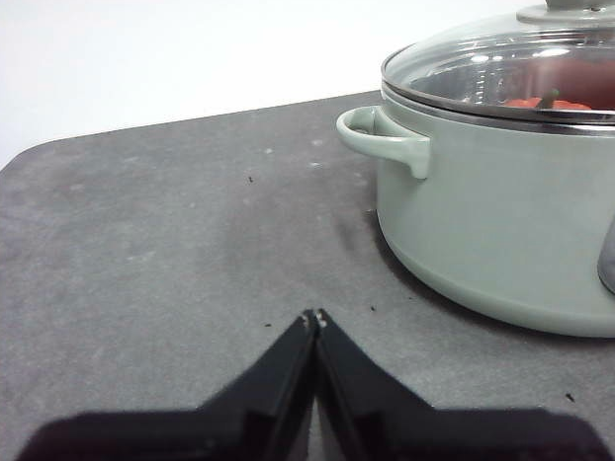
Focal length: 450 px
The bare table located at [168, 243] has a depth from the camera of 16.1 in.
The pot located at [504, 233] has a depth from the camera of 9.0 in.
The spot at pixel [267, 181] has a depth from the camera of 19.7 in.
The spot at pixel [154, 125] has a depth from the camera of 28.6 in.
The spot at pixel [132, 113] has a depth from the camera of 28.2 in.
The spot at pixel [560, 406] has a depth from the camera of 9.0 in.
